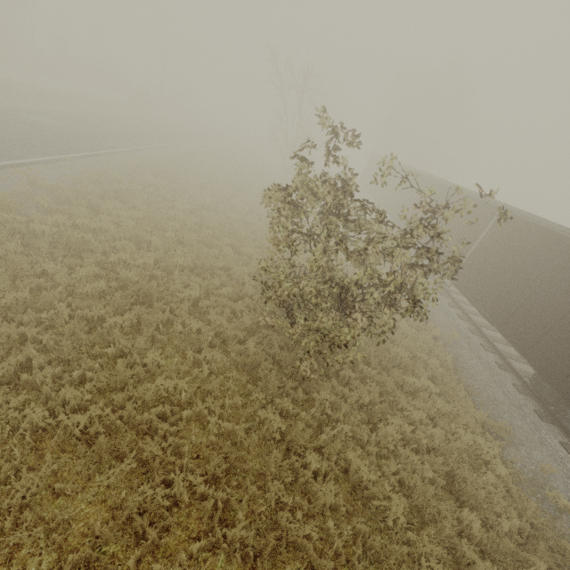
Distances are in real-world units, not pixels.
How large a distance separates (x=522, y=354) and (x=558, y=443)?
2.57 meters

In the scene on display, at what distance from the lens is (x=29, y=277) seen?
24.1ft

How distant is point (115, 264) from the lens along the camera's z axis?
870cm

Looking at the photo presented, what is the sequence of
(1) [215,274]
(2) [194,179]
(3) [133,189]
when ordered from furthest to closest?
(2) [194,179] > (3) [133,189] > (1) [215,274]

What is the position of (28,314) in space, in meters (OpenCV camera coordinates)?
(-5.45, 0.64, 6.07)

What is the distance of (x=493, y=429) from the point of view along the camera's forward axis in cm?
784

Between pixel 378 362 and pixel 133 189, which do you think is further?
pixel 133 189

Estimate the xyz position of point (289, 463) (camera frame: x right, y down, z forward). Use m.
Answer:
(0.07, 3.20, 5.11)

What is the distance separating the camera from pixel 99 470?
4.57 metres

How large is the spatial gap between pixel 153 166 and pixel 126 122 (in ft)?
39.6

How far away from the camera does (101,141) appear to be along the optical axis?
1823 centimetres

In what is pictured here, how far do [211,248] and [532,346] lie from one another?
11837 mm

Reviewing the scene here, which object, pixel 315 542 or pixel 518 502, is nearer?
pixel 315 542

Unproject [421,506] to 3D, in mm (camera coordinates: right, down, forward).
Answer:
(2749, 4450, 5730)

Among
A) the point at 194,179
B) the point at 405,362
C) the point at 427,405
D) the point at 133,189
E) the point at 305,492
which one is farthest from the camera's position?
the point at 194,179

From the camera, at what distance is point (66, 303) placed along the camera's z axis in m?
6.43

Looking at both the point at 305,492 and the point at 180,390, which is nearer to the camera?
the point at 305,492

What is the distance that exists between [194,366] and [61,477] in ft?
9.73

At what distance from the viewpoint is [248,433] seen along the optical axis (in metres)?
5.93

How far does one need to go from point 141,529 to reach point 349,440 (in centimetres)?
441

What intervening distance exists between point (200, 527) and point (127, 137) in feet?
81.2
